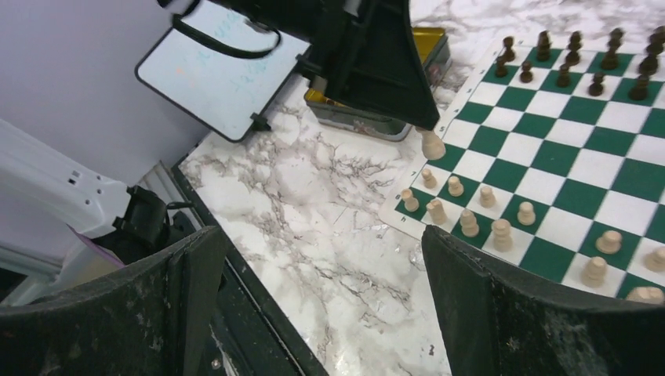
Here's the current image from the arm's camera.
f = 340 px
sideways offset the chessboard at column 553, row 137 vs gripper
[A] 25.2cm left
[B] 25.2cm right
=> [B]
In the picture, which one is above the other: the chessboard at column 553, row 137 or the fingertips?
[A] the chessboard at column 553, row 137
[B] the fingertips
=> [A]
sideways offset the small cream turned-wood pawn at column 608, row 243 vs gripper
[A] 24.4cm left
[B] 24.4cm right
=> [B]
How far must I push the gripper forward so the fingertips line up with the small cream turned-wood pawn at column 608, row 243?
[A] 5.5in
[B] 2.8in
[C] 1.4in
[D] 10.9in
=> [B]
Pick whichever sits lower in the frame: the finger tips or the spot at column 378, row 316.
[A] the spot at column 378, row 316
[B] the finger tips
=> [A]
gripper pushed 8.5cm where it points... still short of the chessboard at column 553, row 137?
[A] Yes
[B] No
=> [A]
